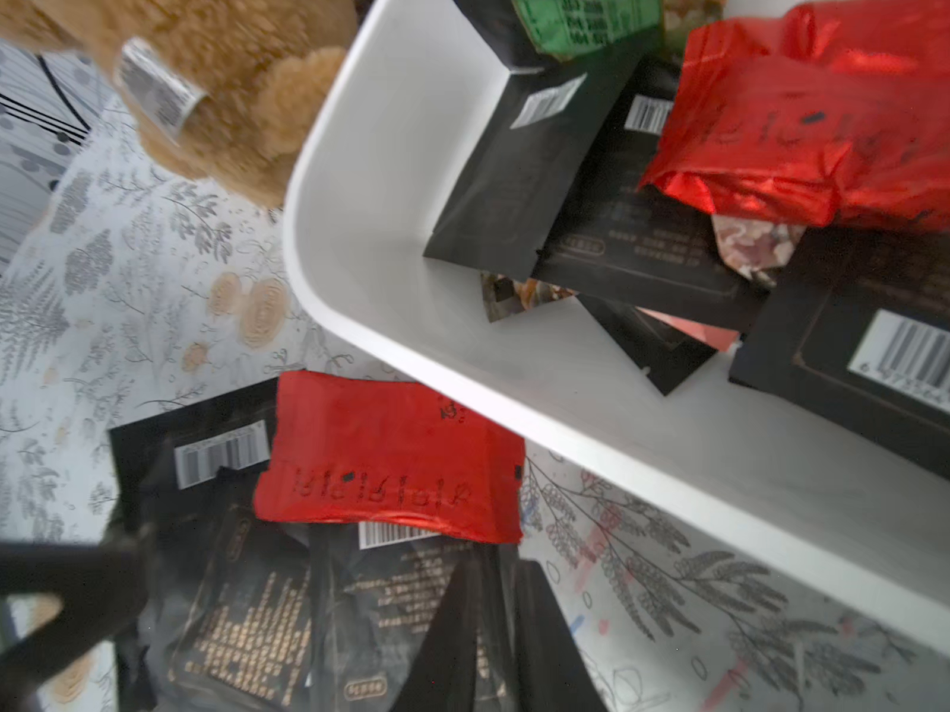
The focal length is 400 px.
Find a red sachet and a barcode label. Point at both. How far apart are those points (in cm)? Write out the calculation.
Red sachet: at (380, 451), depth ~ 14.3 cm
Barcode label: at (237, 448), depth ~ 16.4 cm
Gap across the image ~ 6.5 cm
Depth gap = 16.4 - 14.3 = 2.1 cm
Total distance = sqrt(gap across the image**2 + depth gap**2) = sqrt(6.5**2 + 2.1**2) = 6.8 cm
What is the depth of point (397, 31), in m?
0.147
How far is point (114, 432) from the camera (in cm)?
16.1
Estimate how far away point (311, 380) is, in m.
0.163
